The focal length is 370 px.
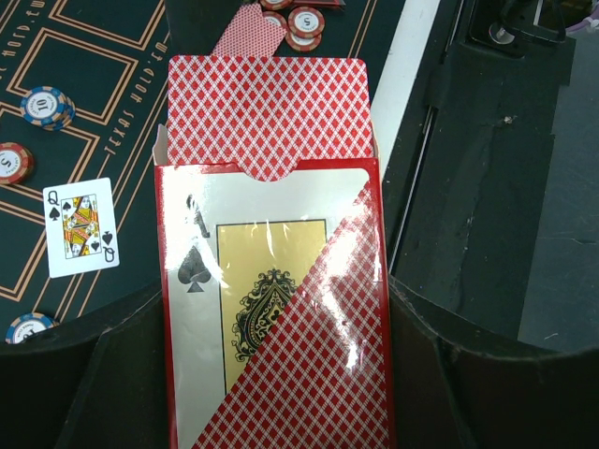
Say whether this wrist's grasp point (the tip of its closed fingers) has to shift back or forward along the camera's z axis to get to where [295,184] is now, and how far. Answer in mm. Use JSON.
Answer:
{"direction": "back", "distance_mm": 43}

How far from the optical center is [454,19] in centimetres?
42.5

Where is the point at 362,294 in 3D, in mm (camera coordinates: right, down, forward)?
(19, 19, 105)

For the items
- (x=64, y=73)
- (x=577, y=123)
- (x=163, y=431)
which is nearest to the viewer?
(x=163, y=431)

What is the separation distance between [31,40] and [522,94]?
53.2 cm

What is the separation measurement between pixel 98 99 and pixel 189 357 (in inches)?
14.26

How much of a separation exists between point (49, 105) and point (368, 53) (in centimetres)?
33.0

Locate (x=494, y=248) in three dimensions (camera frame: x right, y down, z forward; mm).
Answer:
(200, 20, 371)

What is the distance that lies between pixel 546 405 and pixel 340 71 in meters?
0.10

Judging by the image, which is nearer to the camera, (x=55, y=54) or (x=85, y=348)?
(x=85, y=348)

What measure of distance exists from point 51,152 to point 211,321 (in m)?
0.35

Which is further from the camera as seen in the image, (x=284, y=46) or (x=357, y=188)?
(x=284, y=46)

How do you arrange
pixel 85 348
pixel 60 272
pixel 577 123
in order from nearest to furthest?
pixel 85 348 < pixel 60 272 < pixel 577 123

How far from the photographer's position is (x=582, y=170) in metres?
0.40

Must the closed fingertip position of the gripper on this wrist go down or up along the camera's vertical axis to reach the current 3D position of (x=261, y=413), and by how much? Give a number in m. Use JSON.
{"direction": "down", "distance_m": 0.034}

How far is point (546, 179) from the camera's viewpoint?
39.0 centimetres

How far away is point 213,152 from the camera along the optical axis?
10.6 centimetres

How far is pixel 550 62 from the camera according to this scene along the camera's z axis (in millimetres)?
419

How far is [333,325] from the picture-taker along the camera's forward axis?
0.338 feet

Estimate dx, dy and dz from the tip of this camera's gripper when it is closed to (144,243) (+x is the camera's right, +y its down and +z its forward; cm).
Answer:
(-13.9, -0.3, 19.7)

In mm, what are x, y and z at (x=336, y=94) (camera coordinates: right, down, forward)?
(12, -42, 114)

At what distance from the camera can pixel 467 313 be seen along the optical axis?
1.166 feet

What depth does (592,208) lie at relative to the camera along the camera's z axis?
0.39m

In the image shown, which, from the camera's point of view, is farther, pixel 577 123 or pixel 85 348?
pixel 577 123

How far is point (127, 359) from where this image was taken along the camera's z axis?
0.08 metres

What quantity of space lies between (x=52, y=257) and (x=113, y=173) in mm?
96

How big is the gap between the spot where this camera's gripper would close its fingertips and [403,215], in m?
0.25
